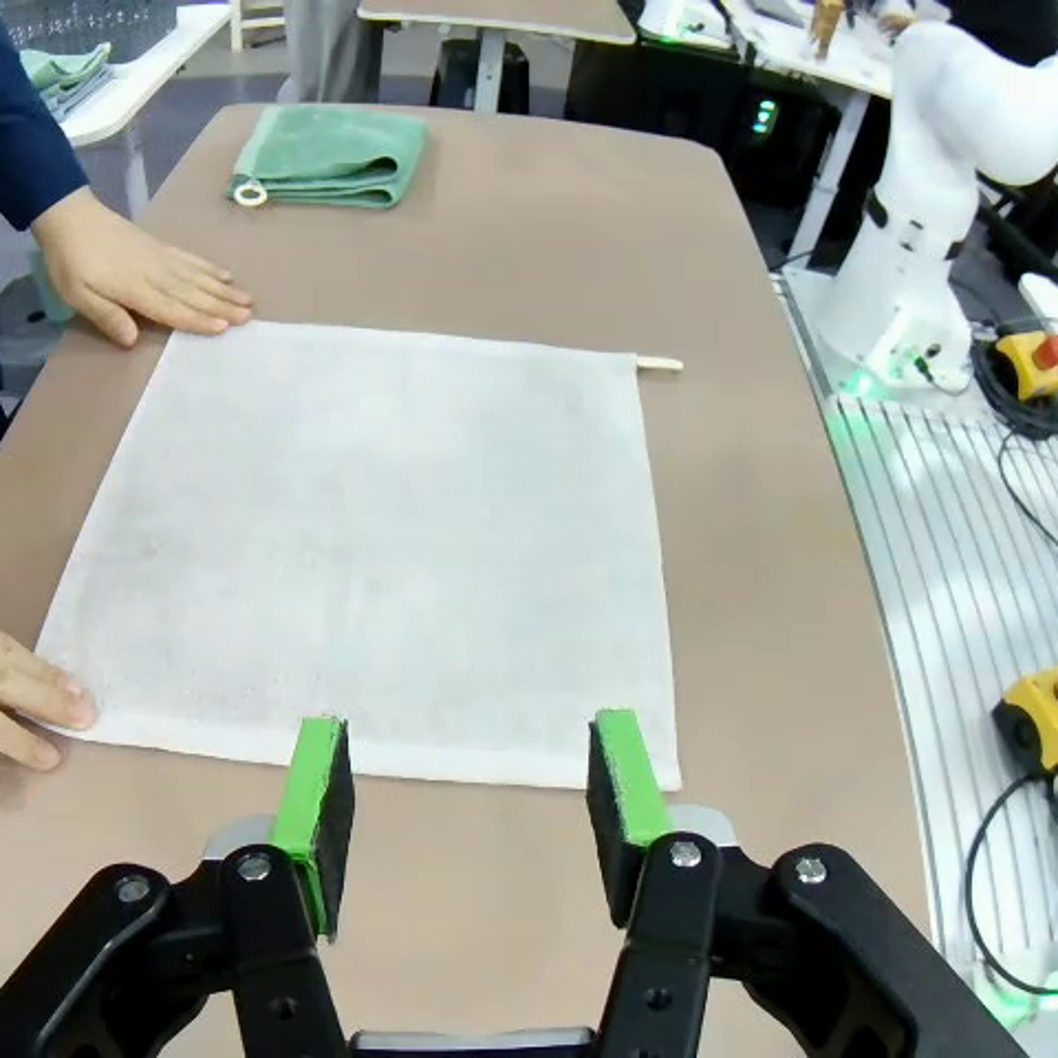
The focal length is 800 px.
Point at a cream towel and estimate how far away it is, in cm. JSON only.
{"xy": [384, 530], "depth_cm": 47.6}
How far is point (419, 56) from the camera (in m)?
2.887
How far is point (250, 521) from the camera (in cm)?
47.1
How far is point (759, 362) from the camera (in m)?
0.607
